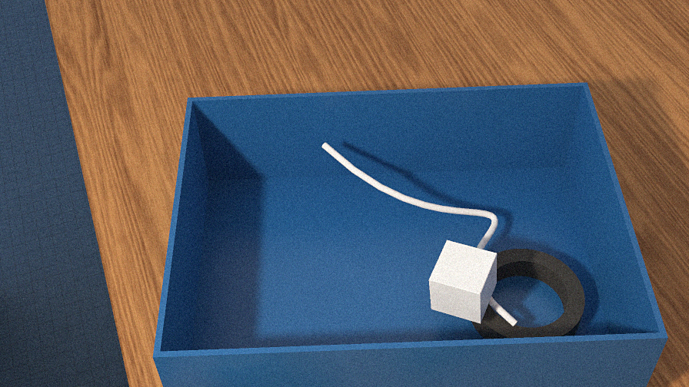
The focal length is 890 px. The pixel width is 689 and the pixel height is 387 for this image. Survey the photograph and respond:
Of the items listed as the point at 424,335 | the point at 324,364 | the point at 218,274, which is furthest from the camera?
the point at 218,274

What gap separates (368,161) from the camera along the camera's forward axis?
3.145ft

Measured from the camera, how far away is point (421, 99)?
89.3 cm

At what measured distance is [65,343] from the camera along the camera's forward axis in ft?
5.964

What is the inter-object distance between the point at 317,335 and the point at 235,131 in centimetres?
23.2

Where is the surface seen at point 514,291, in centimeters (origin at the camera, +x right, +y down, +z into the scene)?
(16.5, 9.5, 86.5)

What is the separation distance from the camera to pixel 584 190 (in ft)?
2.934

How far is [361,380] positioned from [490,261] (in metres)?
0.158

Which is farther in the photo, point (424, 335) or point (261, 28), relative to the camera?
point (261, 28)

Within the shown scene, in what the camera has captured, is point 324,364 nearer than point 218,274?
Yes

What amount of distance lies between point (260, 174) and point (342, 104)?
0.135 metres

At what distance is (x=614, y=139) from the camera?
100.3cm

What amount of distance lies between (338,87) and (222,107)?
21.7cm

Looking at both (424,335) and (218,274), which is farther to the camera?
(218,274)

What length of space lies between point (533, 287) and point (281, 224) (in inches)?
10.41

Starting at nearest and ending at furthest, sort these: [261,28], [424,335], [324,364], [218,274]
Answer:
1. [324,364]
2. [424,335]
3. [218,274]
4. [261,28]

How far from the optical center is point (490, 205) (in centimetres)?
93.9

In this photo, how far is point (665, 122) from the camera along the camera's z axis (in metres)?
1.019

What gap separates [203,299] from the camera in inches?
34.16

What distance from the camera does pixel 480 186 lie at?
0.957 metres

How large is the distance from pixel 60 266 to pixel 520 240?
4.336 feet

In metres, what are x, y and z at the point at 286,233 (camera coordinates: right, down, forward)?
(-0.060, 0.041, 0.921)

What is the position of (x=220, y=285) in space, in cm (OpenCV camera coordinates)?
(-12.3, 9.1, 87.9)
